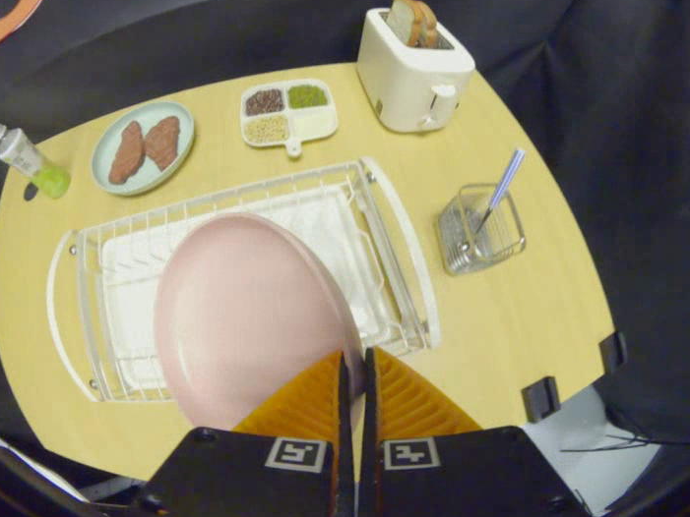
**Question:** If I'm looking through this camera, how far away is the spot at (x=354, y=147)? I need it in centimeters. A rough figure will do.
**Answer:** 46 cm

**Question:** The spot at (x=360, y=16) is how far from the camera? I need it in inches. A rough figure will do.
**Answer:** 18 in

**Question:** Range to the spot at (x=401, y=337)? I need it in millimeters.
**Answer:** 366 mm

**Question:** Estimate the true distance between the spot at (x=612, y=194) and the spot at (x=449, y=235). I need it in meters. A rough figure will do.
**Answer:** 0.68 m

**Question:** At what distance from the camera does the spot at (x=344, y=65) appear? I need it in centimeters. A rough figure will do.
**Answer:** 53 cm

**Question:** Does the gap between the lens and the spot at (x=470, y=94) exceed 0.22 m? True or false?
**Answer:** true

